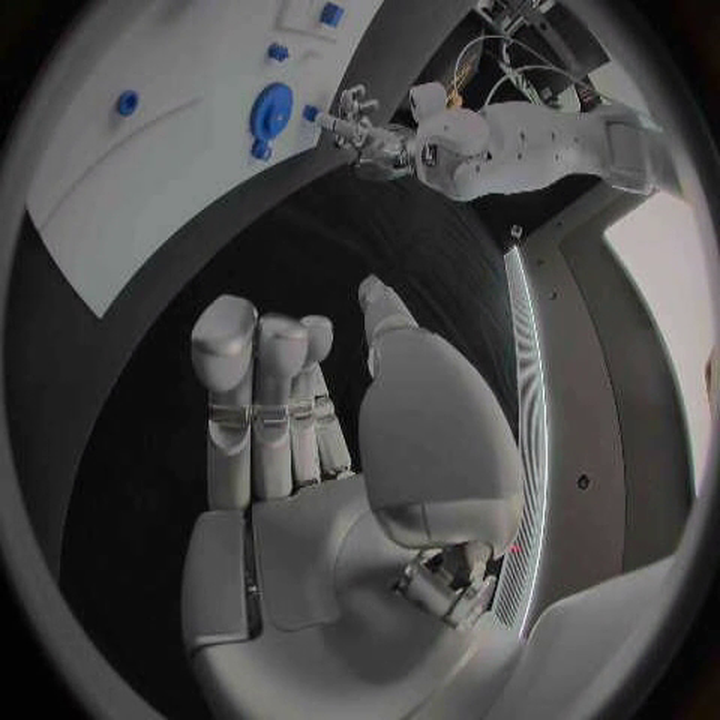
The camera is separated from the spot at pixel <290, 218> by 703 millimeters.
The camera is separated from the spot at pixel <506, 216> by 1977 millimeters.
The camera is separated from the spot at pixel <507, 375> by 1201 millimeters.
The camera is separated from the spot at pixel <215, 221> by 207 millimeters.
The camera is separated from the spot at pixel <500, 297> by 1543 millimeters.
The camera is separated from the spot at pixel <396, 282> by 879 millimeters.
